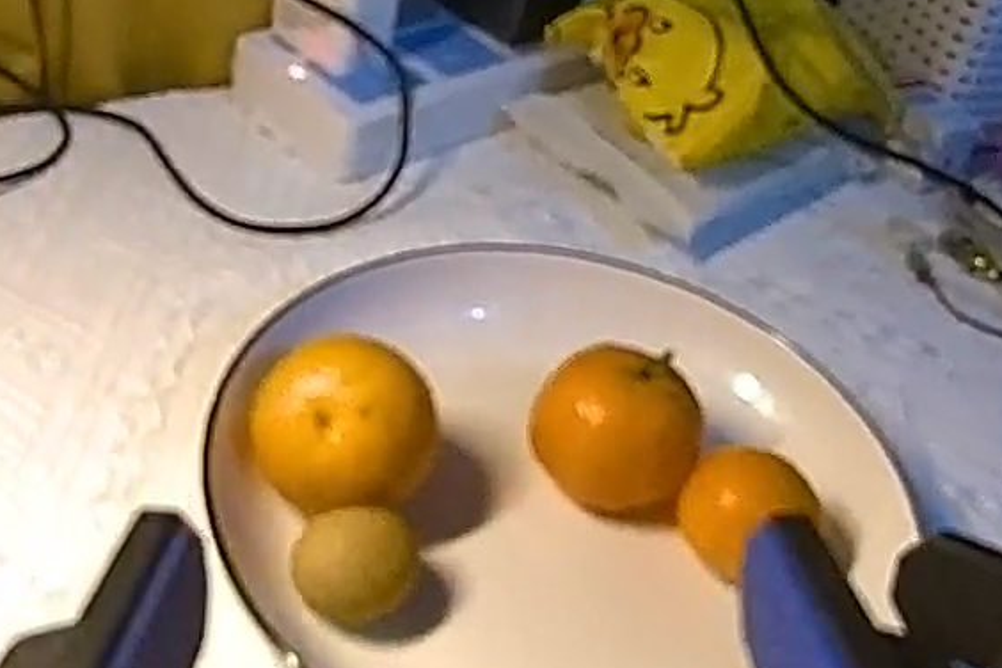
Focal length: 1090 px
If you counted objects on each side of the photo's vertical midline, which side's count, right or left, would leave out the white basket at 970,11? left
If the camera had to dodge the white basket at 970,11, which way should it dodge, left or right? left
